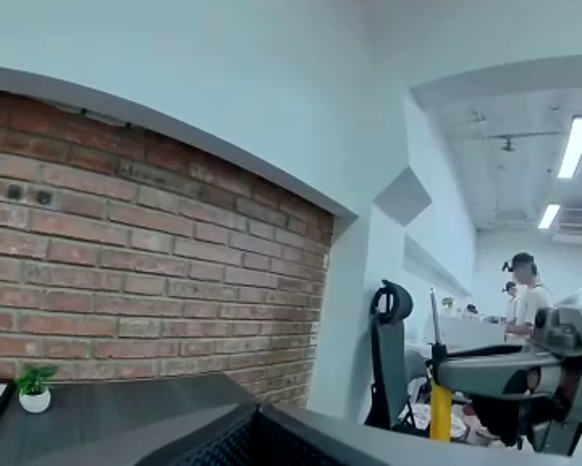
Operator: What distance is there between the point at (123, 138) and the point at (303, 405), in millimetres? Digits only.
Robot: 1229
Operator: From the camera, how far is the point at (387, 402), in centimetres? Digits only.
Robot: 71.0
